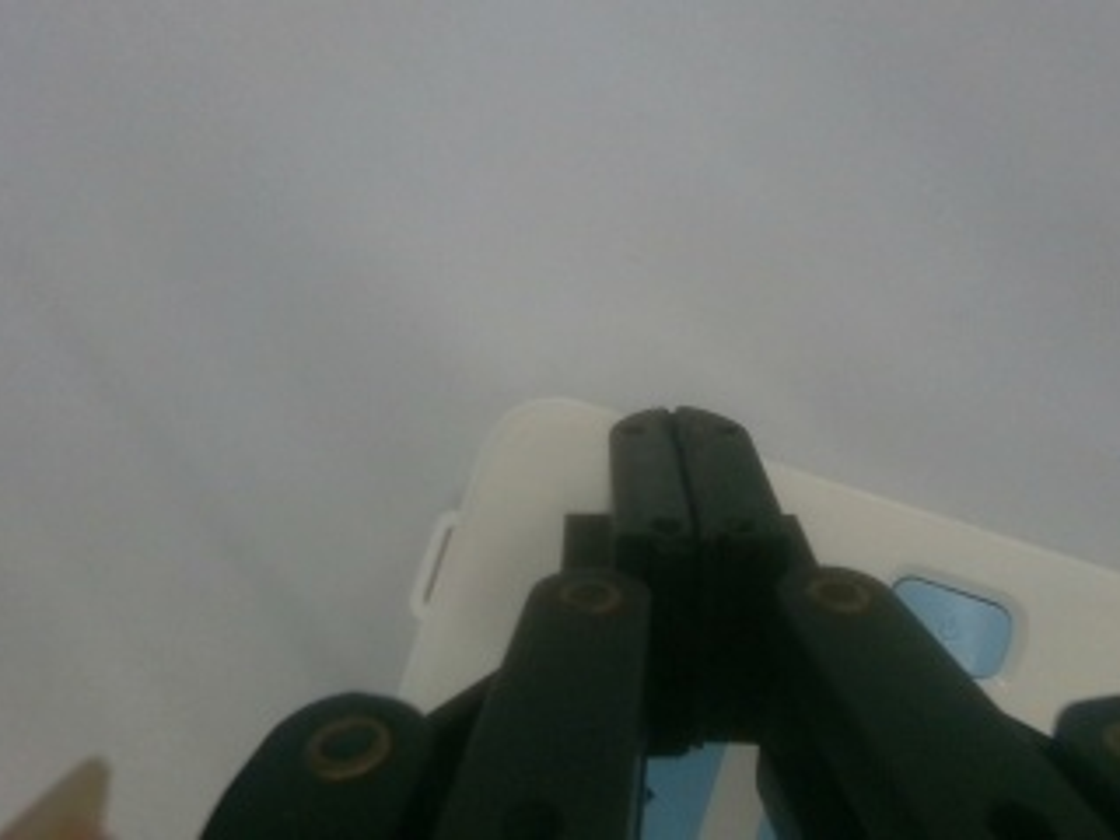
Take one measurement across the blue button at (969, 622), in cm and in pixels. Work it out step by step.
Real span ≈ 1.5 cm
Endpoints: (928, 581), (1002, 656)
Span in the image = √((1002 − 928)² + (656 − 581)²) = 105 px
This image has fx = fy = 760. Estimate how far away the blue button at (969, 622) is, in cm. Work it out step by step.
Depth = focal length × real span ÷ span in the image = 760 × 1.5 ÷ 105 = 10.9 cm
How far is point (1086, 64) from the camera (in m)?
0.146
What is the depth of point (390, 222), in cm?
15.3
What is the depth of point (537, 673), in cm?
6.1
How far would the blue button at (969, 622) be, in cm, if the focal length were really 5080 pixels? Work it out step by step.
Depth = focal length × real span ÷ span in the image = 5080 × 1.5 ÷ 105 = 72.6 cm
